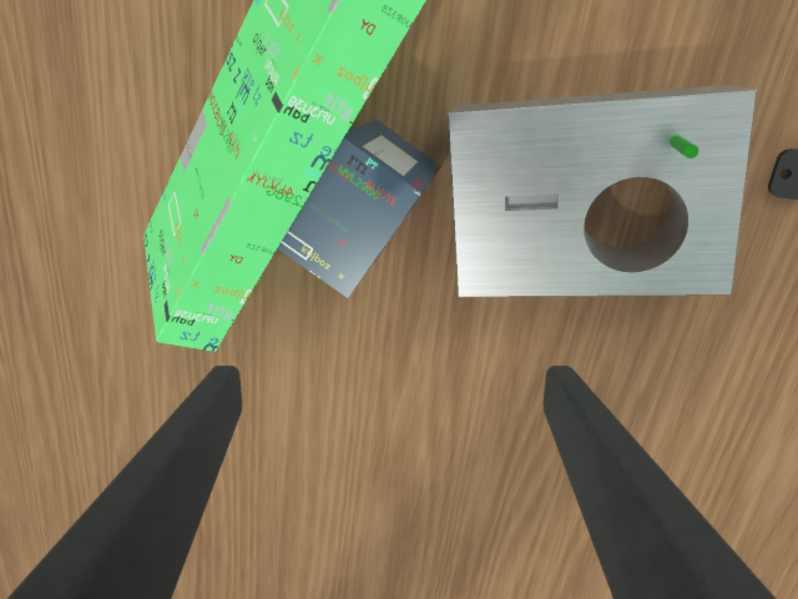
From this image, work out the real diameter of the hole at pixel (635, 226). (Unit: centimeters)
3.6
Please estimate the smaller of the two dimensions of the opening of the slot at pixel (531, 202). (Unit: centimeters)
0.5
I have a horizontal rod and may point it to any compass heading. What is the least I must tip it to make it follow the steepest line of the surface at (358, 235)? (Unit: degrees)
0
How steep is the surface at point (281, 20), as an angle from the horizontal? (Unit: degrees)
51
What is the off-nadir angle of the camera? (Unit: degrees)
25
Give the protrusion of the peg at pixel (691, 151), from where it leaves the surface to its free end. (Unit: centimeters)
2.2
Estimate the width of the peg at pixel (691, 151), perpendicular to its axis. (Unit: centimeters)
0.4
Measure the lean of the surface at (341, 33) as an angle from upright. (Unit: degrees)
51
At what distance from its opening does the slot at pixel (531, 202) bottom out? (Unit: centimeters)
0.4
